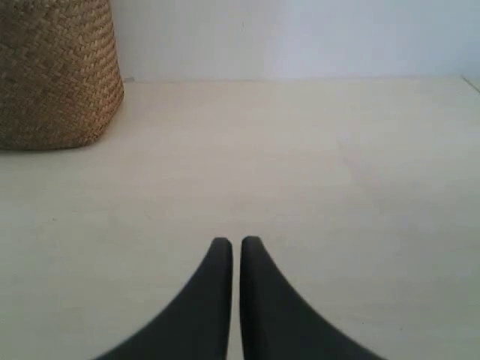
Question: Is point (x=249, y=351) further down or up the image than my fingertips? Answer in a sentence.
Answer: Point (x=249, y=351) is further down in the image.

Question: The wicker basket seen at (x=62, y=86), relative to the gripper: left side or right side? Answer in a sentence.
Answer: Measured against the claw, the wicker basket seen at (x=62, y=86) lies left.

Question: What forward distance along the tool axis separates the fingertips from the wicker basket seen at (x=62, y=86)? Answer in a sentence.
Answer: In the pointing direction, the distance still to close between the jaws and the wicker basket seen at (x=62, y=86) is 0.348 metres.

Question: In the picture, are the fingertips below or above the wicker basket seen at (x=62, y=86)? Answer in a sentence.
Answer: In the picture, the fingertips are below the wicker basket seen at (x=62, y=86).

